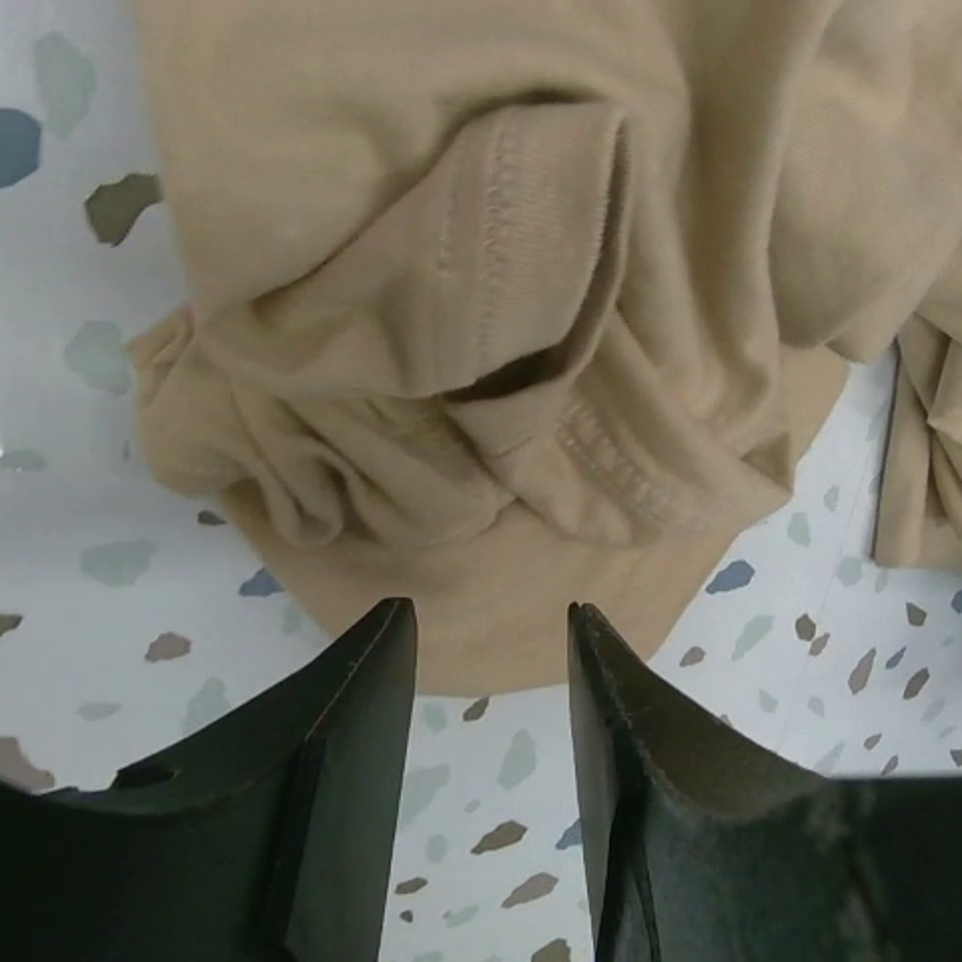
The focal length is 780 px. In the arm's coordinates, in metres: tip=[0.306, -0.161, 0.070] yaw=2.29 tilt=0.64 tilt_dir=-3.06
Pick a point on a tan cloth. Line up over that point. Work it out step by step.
Tan cloth: pixel (544, 265)
Where the gripper would land: (431, 548)
Error right in the picture ≈ 0.006 m
Error up in the picture ≈ 0.065 m
Picture right, in the arm's axes = (cos(yaw), sin(yaw)) = (cos(2.29), sin(2.29)) = (-0.659, 0.752)
Picture up, in the arm's axes = (-sin(yaw), cos(yaw)) = (-0.752, -0.659)
Move = error right × picture right + error up × picture up = 0.006 × (-0.659, 0.752) + 0.065 × (-0.752, -0.659) = (-0.053, -0.038) m
Target = tip + move = (0.306, -0.161) + (-0.053, -0.038) = (0.253, -0.199) m
Distance to move = √((-0.053)² + (-0.038)²) = 0.065 m
Lined up to begin with (within 0.02 m)? 0.065 ≥ 0.02, so no
